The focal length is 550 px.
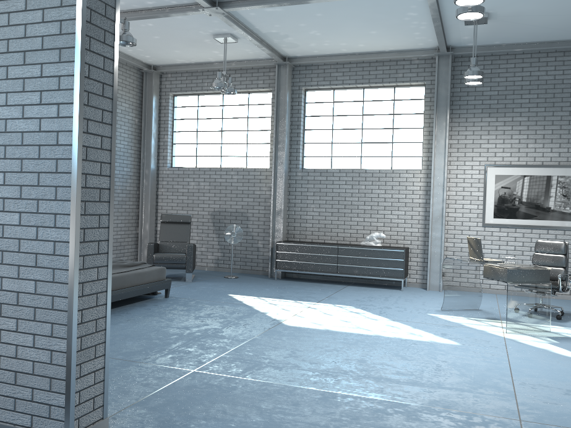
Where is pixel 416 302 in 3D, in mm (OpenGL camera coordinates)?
(1863, -1267, -7838)

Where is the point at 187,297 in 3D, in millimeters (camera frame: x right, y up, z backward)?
(-1358, -1157, -7562)

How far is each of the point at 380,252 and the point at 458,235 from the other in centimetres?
135

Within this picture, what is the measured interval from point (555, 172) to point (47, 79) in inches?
314

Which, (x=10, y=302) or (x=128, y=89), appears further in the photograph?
(x=128, y=89)

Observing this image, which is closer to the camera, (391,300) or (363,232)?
(391,300)

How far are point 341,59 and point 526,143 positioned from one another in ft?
11.1

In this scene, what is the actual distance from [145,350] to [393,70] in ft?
22.1

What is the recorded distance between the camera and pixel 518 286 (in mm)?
6075

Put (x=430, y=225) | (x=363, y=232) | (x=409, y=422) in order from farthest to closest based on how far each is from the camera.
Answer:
(x=363, y=232) > (x=430, y=225) > (x=409, y=422)

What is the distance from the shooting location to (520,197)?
29.0 feet

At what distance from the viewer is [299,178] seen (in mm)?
10093

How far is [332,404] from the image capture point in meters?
3.66

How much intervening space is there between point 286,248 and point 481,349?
4761 millimetres

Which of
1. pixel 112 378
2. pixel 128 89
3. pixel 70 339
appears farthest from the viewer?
pixel 128 89

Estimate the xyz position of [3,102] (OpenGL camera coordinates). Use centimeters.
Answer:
(-154, 60, -298)

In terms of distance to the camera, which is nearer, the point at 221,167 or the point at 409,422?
the point at 409,422

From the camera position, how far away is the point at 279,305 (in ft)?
23.6

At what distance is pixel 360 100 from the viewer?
991cm

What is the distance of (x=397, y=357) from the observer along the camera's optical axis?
4.88 m

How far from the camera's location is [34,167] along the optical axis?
2909 mm

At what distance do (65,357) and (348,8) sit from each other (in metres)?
6.08

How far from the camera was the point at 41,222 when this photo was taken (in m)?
2.90
